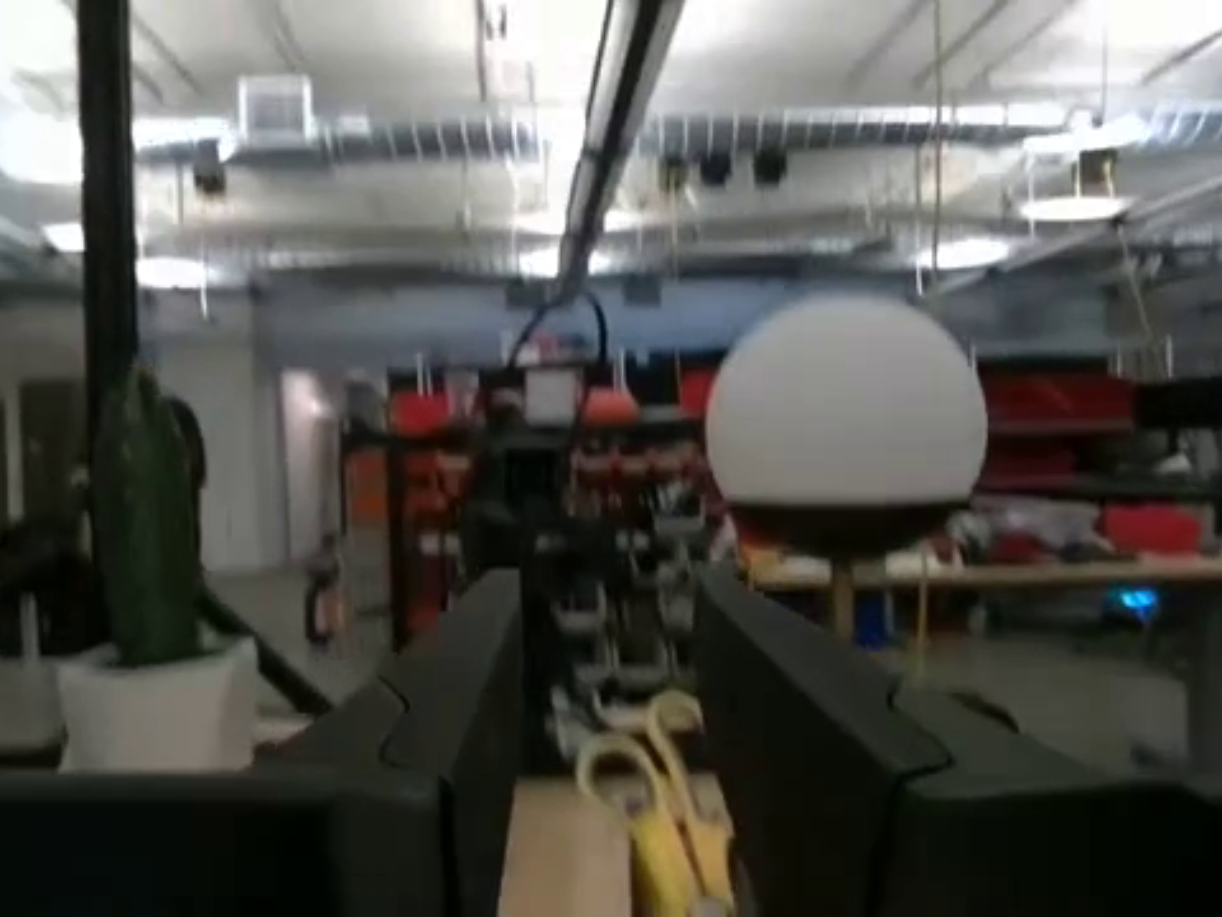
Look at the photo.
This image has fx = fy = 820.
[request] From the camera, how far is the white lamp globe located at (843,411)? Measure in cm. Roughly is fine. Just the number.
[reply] 55
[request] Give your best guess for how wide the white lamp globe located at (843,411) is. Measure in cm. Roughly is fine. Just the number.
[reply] 19
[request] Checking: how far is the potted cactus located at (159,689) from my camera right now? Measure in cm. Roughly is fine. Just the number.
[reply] 59
